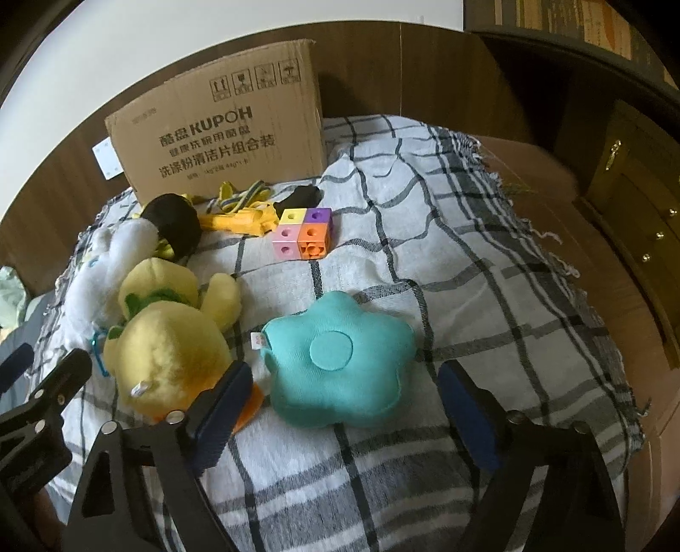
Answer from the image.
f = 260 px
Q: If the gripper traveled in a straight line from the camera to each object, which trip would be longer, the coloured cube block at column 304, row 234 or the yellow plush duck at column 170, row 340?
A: the coloured cube block
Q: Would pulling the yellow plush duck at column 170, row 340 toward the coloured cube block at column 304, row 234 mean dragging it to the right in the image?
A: yes
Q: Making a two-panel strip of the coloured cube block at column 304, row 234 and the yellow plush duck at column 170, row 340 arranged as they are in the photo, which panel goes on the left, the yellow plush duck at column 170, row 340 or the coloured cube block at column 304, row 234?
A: the yellow plush duck
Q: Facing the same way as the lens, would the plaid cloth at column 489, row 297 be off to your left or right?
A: right
